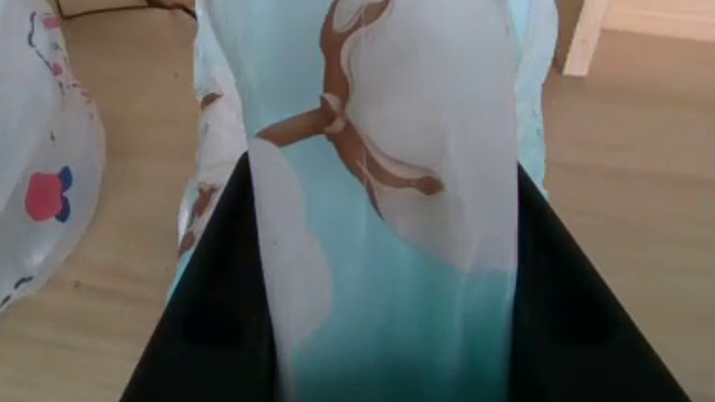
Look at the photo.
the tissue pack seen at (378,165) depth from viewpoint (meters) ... 0.079
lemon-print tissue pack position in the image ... lemon-print tissue pack not visible
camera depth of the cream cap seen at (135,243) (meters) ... can't see any cream cap
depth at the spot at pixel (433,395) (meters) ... 0.081
